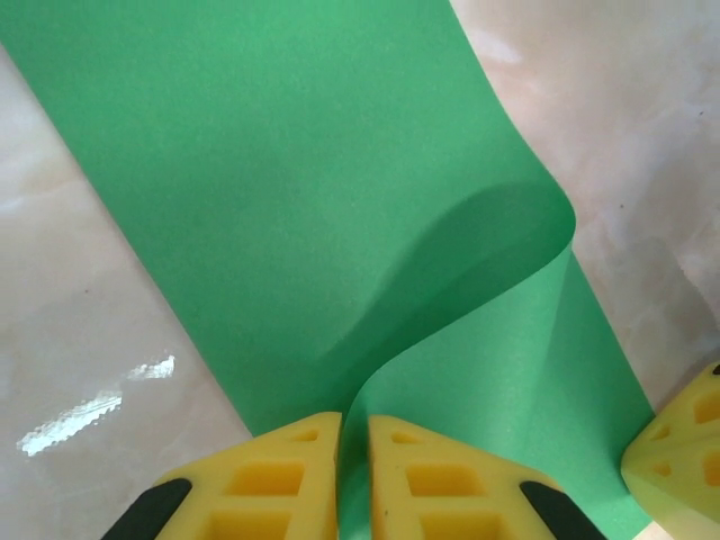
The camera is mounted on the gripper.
Ignoring sideways offset, the sheet at (270, 169) is ahead of the fingertips along the approach axis by 3.1 cm.
In the wrist view, the vertical jog that puts the tool tip in line with the sheet at (270, 169) is 4.9 cm up.
Compared with the jaws, the sheet at (270, 169) is off to the left.
